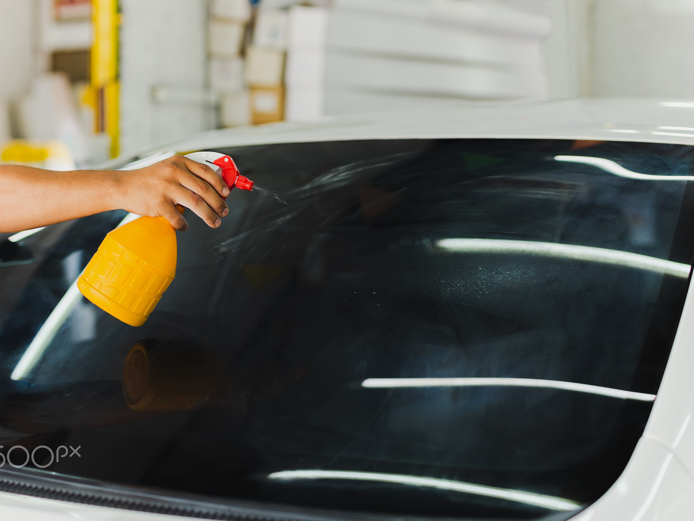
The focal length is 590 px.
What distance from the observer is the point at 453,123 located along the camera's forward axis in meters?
1.04

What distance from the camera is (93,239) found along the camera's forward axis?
3.30 feet

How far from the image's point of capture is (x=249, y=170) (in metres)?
1.02

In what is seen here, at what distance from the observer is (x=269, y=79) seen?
3.04 metres

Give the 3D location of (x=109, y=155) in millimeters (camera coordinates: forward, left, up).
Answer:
(3212, 1302, 574)

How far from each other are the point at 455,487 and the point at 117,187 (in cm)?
53

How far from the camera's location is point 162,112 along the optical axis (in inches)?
127

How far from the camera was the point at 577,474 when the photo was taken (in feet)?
1.65

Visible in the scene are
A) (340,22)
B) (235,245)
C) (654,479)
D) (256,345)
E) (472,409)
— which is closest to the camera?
(654,479)

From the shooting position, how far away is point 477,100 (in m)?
3.45

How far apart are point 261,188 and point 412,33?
243 centimetres

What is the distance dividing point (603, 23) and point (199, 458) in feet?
16.7

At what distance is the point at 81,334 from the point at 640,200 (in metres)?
0.77

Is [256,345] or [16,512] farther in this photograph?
[256,345]

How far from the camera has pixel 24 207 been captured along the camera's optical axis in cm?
81

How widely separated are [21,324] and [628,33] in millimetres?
4890

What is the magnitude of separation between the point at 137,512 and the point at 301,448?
0.52 ft

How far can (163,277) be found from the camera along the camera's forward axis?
0.72 m

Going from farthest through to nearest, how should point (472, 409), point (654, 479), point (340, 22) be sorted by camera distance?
point (340, 22), point (472, 409), point (654, 479)

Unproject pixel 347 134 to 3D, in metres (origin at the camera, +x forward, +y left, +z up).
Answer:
(1.08, 0.00, 0.23)

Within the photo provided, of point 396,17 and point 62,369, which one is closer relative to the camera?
point 62,369

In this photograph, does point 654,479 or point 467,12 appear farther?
point 467,12

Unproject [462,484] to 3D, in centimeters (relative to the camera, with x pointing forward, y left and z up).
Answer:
(51, -10, -20)
